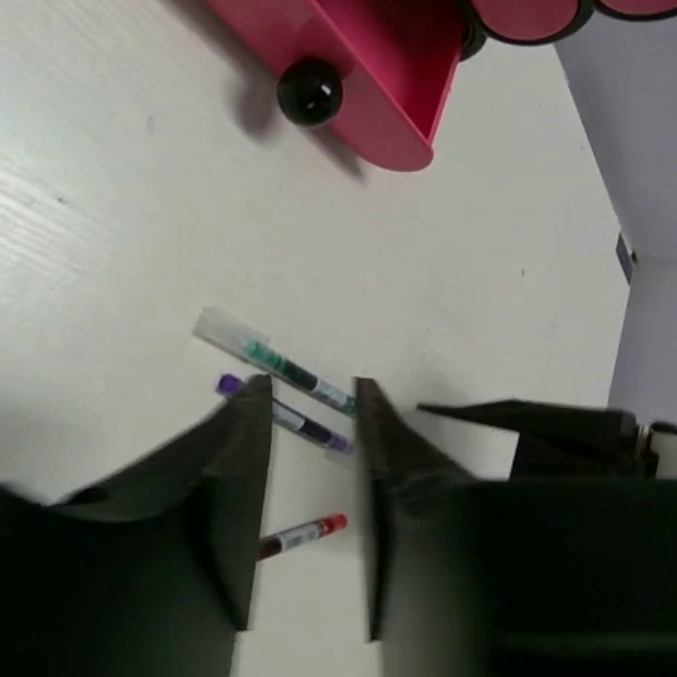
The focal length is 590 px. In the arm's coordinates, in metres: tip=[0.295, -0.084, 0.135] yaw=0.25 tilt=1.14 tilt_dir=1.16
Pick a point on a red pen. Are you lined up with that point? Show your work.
Red pen: at (313, 531)
Going straight down, the gripper lands at: (65, 350)
Error right in the picture ~ 0.139 m
Error up in the picture ~ -0.120 m
Picture right, in the arm's axes = (cos(yaw), sin(yaw)) = (cos(0.25), sin(0.25)) = (0.969, 0.247)
Picture up, in the arm's axes = (-sin(yaw), cos(yaw)) = (-0.247, 0.969)
Move = error right * picture right + error up * picture up = 0.139 * (0.969, 0.247) + (-0.120) * (-0.247, 0.969) = (0.164, -0.082) m
Goal = tip + move = (0.295, -0.084) + (0.164, -0.082) = (0.459, -0.166) m
Distance to move = sqrt(0.164**2 + (-0.082)**2) = 0.183 m
Lined up (within 0.02 m)? 0.183 >= 0.02, so no
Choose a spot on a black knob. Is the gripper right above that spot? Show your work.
Black knob: at (310, 85)
Going straight down, the gripper lands at: (65, 350)
Error right in the picture ~ 0.095 m
Error up in the picture ~ 0.114 m
Picture right, in the arm's axes = (cos(yaw), sin(yaw)) = (cos(0.25), sin(0.25)) = (0.969, 0.247)
Picture up, in the arm's axes = (-sin(yaw), cos(yaw)) = (-0.247, 0.969)
Move = error right * picture right + error up * picture up = 0.095 * (0.969, 0.247) + 0.114 * (-0.247, 0.969) = (0.064, 0.134) m
Goal = tip + move = (0.295, -0.084) + (0.064, 0.134) = (0.359, 0.050) m
Distance to move = sqrt(0.064**2 + 0.134**2) = 0.148 m
Lined up (within 0.02 m)? 0.148 >= 0.02, so no
